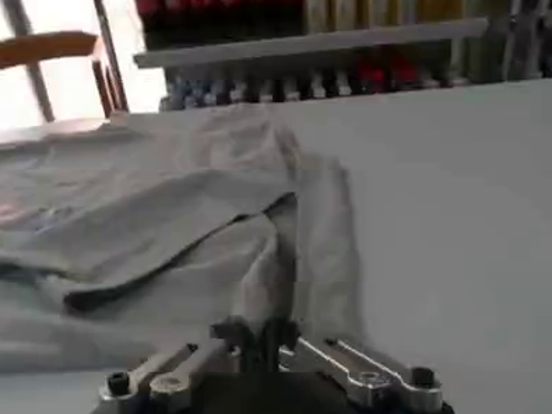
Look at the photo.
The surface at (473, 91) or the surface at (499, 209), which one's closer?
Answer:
the surface at (499, 209)
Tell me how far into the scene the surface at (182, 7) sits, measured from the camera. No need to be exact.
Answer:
118 cm
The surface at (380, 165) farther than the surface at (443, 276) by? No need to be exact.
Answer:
12 cm
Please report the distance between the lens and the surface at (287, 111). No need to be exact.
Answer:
52 cm
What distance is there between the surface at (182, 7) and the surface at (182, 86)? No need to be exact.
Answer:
31 cm
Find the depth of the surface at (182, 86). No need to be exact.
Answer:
146 cm
